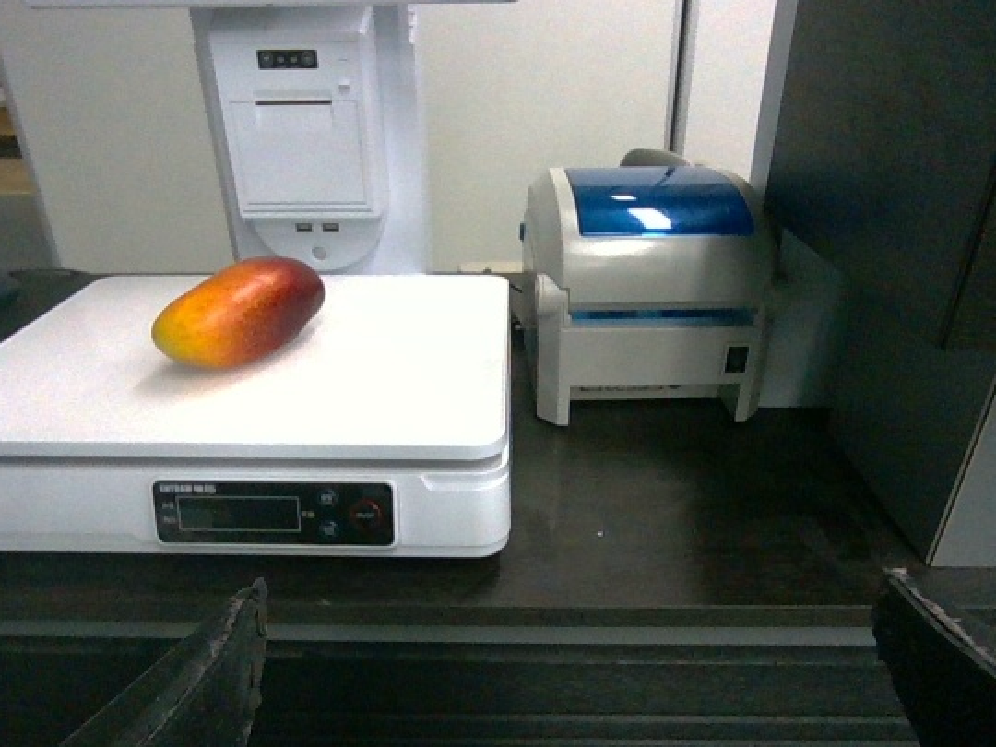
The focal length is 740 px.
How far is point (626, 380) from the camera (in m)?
0.566
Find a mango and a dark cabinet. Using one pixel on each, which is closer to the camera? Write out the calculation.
Mango: pixel (238, 314), depth ≈ 44.6 cm
Dark cabinet: pixel (924, 238), depth ≈ 32.1 cm
Comparison: 32.1 < 44.6
Answer: dark cabinet
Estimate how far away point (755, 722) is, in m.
0.453
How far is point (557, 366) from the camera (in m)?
0.561
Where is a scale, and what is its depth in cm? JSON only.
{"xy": [259, 397], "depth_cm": 43.5}
